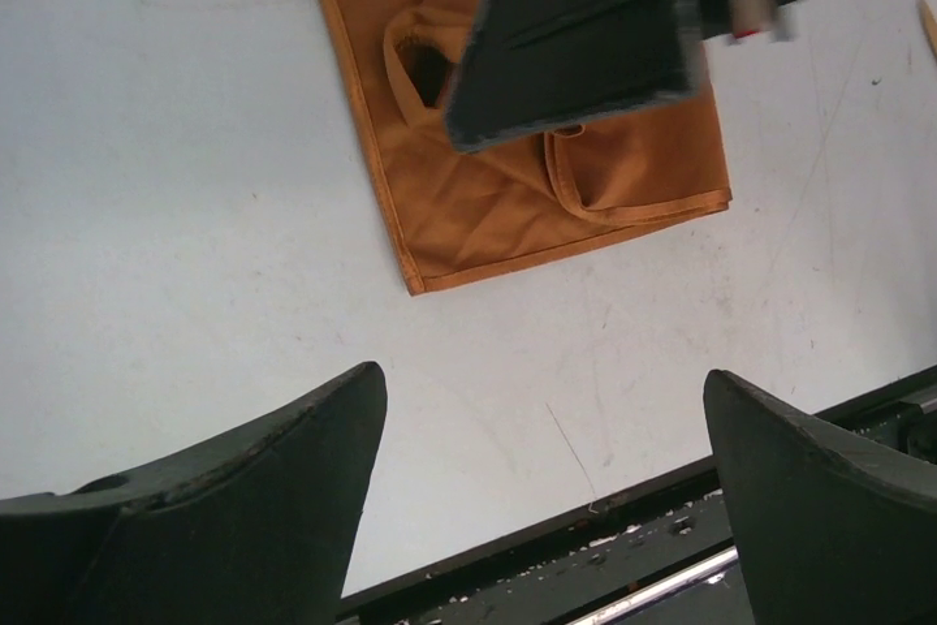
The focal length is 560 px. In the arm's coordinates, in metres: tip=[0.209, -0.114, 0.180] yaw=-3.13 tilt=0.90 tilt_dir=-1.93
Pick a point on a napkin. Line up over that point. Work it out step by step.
Napkin: pixel (513, 208)
Spot straight below the gripper: (413, 330)
Gap right in the picture: about 0.059 m
Gap up in the picture: about 0.068 m
Picture right, in the arm's axes = (cos(yaw), sin(yaw)) = (cos(-3.13), sin(-3.13)) = (-1.000, -0.012)
Picture up, in the arm's axes = (-sin(yaw), cos(yaw)) = (0.012, -1.000)
Move = gap right * picture right + gap up * picture up = 0.059 * (-1.000, -0.012) + 0.068 * (0.012, -1.000) = (-0.058, -0.069) m
New position = tip + move = (0.209, -0.114) + (-0.058, -0.069) = (0.151, -0.183) m
Length of the move = sqrt((-0.058)^2 + (-0.069)^2) = 0.090 m
Lined up already (within 0.02 m)? 0.090 >= 0.02, so no
